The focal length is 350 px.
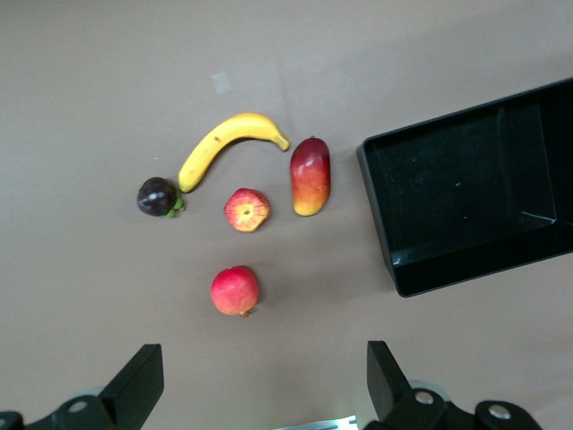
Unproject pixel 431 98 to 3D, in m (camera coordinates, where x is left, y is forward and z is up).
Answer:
(-0.227, 0.552, 0.193)

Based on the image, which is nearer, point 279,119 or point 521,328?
point 279,119

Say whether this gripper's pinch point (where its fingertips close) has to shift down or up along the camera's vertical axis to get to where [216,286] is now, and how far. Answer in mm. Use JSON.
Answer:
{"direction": "down", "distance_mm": 46}

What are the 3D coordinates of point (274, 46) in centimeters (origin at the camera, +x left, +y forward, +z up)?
(2.3, 54.1, 27.0)

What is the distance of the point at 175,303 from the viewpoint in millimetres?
622

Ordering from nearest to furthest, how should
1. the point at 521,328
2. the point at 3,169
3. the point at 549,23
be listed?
the point at 549,23, the point at 3,169, the point at 521,328

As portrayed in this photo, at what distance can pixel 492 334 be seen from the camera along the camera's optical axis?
628 millimetres

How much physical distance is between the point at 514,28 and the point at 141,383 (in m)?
0.673

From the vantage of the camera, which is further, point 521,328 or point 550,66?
point 521,328

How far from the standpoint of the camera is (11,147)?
57.3 cm

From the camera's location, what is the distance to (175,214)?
0.592 metres

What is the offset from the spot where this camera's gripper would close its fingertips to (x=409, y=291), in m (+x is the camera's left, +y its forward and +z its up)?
(-0.189, 0.348, -0.045)

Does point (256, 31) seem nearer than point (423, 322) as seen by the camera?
Yes

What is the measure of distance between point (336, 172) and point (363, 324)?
279 mm

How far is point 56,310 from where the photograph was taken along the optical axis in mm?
627

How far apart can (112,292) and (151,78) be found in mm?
376

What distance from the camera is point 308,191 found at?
1.737 feet

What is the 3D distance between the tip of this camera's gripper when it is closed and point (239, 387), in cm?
55.8

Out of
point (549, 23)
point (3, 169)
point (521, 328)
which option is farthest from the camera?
point (521, 328)

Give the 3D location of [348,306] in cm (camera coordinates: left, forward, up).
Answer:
(-10.6, 62.0, -15.7)

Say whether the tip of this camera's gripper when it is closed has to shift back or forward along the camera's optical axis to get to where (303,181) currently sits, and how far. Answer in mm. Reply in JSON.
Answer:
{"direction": "forward", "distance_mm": 362}

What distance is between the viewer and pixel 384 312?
622 millimetres

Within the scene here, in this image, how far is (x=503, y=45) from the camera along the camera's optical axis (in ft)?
1.761

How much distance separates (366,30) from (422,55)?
0.096 meters

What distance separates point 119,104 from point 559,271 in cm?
80.2

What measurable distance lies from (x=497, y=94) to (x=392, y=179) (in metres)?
0.211

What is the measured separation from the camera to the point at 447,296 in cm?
61.6
